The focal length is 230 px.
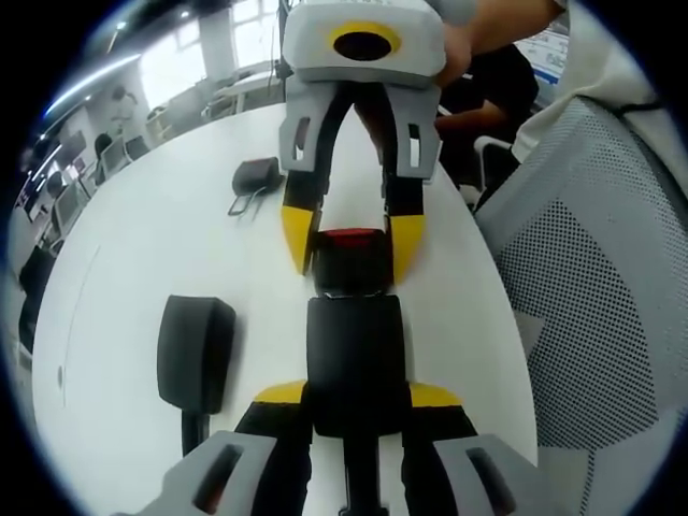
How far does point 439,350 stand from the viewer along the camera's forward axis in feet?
0.430

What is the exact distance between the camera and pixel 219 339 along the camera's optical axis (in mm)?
121

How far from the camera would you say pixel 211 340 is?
0.112m

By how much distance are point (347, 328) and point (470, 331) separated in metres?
0.089

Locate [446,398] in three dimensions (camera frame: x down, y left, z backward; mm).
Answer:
(54, -40, -82)

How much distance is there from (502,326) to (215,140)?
519mm

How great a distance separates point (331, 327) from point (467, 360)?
91mm

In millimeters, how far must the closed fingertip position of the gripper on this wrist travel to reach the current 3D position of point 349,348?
28

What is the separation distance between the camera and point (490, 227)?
18.8cm

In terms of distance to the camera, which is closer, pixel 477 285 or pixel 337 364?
pixel 337 364

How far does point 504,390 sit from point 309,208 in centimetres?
17.5

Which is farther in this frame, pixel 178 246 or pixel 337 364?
pixel 178 246

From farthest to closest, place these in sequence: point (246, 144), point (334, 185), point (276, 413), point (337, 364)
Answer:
point (246, 144), point (334, 185), point (337, 364), point (276, 413)

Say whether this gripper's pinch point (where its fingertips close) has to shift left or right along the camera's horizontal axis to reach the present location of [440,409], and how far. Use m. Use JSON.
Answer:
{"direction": "right", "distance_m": 0.032}

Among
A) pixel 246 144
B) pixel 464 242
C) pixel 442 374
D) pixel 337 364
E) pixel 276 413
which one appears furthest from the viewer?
pixel 246 144

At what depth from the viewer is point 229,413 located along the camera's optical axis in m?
0.107

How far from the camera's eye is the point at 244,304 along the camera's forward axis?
5.86 inches

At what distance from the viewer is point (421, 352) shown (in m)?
0.132

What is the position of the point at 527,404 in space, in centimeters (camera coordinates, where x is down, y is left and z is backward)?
(9.2, -12.1, -10.4)

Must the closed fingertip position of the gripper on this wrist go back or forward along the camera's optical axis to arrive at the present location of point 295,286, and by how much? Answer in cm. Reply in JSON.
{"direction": "forward", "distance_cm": 4.1}

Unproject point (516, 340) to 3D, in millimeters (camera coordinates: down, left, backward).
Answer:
(49, -120, -131)

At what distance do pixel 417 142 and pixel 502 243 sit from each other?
0.128 m

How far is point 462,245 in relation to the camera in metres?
0.177

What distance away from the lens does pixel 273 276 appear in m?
0.161

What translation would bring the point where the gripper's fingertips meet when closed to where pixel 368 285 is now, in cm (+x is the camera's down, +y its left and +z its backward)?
(-5.1, -0.5, -2.1)

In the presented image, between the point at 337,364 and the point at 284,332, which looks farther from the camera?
the point at 284,332

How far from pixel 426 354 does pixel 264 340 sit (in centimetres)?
10.3
